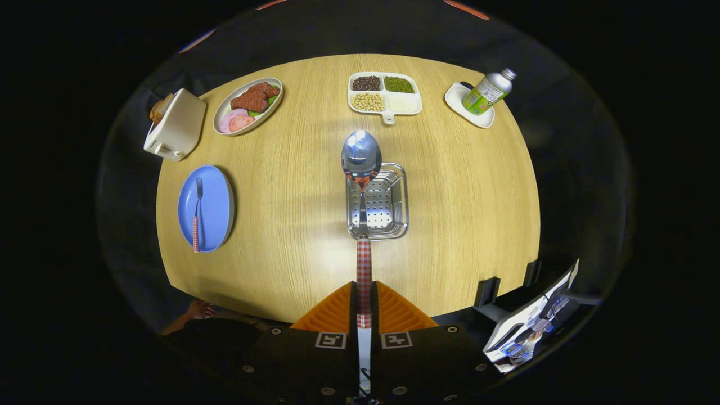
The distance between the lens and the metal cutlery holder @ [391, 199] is 31.7 centimeters.
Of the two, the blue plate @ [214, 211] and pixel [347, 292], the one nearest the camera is pixel [347, 292].
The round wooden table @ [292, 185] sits 31.7 centimeters from the camera.
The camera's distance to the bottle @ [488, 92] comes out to 22.7 centimeters.
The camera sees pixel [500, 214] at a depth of 32.8 centimeters.
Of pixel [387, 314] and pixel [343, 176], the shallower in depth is pixel [387, 314].
